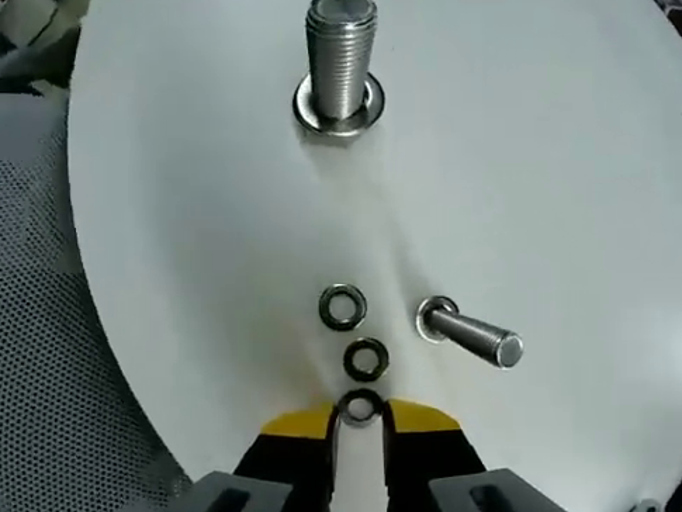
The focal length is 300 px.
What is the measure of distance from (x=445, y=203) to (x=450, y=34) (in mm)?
111

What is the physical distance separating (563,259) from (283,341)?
0.148 meters

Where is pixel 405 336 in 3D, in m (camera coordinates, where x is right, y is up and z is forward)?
(0.028, -0.035, 0.123)

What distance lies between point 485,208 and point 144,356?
0.595 feet

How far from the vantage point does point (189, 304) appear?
121mm

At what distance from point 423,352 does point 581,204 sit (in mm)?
127

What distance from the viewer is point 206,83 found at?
0.414 feet

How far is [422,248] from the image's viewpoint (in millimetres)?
125

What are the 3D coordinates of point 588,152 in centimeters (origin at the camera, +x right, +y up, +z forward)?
(15.7, 6.9, 13.2)

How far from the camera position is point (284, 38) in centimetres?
12.9

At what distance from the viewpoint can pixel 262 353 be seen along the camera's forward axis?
0.396 feet

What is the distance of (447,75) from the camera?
0.427 ft

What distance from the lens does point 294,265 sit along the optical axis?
12.3 centimetres

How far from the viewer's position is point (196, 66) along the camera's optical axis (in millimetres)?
127

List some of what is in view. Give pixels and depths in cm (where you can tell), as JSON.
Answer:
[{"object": "dark washer", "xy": [360, 407], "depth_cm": 12.1}, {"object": "white table", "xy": [550, 146], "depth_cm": 13.1}, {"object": "thick threaded stud", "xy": [339, 55], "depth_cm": 7.2}, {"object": "mesh chair", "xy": [2, 315]}, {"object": "thin threaded stud", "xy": [473, 334], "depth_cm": 7.9}]
